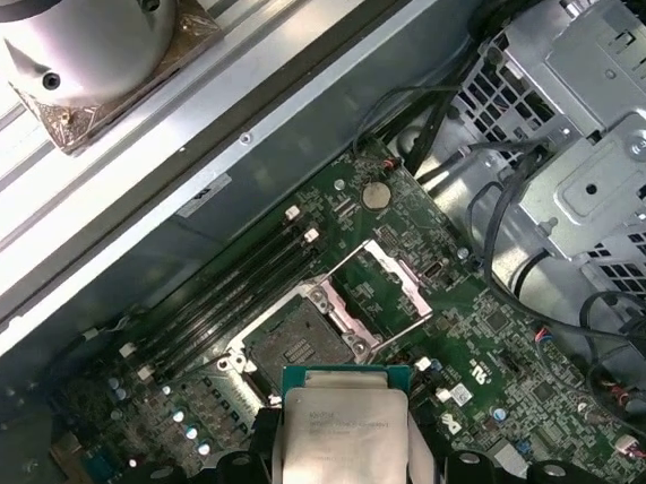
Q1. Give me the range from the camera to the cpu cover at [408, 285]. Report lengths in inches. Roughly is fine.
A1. 11 inches

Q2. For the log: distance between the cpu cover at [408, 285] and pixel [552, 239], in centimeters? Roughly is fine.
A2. 8 centimeters

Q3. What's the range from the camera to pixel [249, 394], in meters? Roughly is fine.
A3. 0.31 meters

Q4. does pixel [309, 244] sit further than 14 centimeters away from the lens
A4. Yes

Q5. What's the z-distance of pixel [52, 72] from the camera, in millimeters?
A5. 324 millimeters

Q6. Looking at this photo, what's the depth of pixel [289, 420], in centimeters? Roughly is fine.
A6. 15 centimeters

